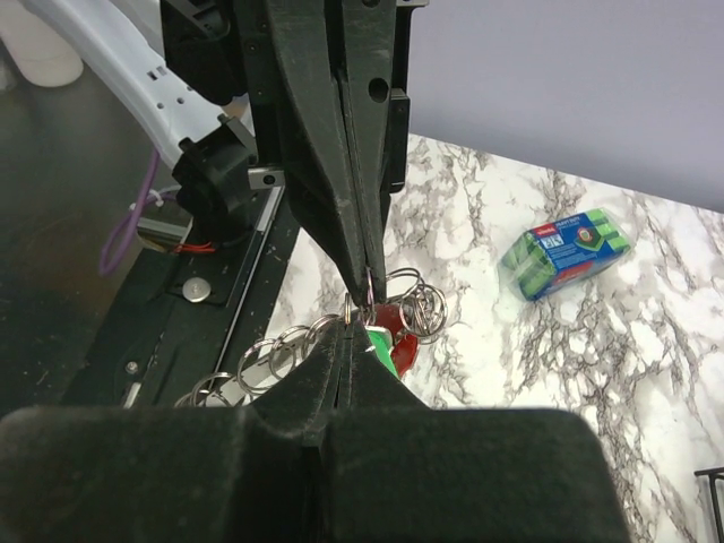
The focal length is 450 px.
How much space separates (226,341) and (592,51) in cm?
57.6

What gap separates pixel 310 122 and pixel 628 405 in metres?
0.51

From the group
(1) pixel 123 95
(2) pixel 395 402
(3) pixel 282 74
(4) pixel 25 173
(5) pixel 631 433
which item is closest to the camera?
(2) pixel 395 402

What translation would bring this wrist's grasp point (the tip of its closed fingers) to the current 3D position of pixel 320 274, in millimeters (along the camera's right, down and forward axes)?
(-46, -19, 378)

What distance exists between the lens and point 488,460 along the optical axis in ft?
0.10

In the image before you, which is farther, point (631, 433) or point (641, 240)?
point (641, 240)

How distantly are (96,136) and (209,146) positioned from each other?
27.9 cm

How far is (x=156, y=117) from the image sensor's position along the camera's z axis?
0.39 meters

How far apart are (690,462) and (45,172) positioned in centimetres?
81.6

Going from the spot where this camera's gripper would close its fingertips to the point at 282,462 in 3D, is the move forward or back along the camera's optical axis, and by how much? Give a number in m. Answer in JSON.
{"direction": "back", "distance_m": 0.104}

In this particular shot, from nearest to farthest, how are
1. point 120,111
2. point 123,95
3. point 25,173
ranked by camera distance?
point 123,95 → point 25,173 → point 120,111

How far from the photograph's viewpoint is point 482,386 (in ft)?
1.59

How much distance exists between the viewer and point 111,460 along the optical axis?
0.102 feet

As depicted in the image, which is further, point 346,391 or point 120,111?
point 120,111

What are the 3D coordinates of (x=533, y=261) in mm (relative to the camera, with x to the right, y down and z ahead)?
(195, -14, 513)

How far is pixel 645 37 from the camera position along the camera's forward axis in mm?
543

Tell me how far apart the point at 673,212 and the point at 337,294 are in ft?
1.80

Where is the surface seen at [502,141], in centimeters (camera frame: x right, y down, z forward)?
(22.0, -21.1, 70.7)

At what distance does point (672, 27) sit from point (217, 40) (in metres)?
0.55

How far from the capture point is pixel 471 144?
72.2 cm

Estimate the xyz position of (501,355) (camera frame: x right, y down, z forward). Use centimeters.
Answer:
(15.7, 9.4, 50.8)

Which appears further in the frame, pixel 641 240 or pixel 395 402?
pixel 641 240

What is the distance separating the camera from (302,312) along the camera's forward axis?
498mm

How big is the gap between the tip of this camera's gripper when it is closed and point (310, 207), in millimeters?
81

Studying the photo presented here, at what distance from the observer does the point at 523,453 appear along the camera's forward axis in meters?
0.03

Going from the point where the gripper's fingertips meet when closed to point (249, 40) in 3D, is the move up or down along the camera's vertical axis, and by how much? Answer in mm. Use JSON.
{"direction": "up", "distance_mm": 111}

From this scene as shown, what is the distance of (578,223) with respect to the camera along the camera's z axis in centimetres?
53.3
